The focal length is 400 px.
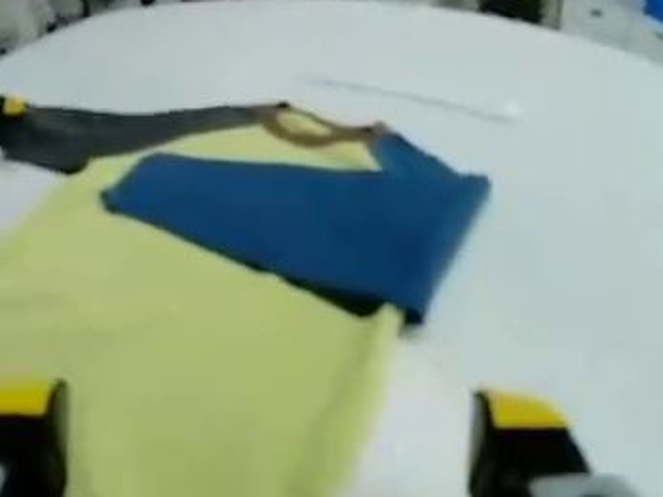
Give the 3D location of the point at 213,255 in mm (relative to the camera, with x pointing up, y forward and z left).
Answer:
(-5, 263, 79)

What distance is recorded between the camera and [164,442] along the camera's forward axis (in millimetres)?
167

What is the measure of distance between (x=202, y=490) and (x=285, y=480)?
38 millimetres

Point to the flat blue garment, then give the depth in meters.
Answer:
(304,222), 0.276 meters

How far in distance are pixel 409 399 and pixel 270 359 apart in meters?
0.075

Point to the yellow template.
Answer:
[170,378]

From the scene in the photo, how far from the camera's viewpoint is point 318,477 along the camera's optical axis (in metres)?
0.158

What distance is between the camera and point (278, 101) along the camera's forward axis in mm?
428

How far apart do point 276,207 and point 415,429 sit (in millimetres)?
183

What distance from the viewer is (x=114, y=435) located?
16.7cm

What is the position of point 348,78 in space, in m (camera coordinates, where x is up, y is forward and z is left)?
(0.223, 0.495, -0.028)

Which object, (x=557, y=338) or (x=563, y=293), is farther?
(x=563, y=293)

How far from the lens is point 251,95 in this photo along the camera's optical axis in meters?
0.467

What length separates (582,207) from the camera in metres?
0.292

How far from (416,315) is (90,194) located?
0.295 metres

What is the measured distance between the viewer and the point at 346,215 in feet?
0.917

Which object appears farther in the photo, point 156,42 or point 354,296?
point 156,42

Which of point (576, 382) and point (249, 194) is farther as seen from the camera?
point (249, 194)

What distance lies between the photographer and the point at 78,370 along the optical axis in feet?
0.629

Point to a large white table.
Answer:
(625, 262)
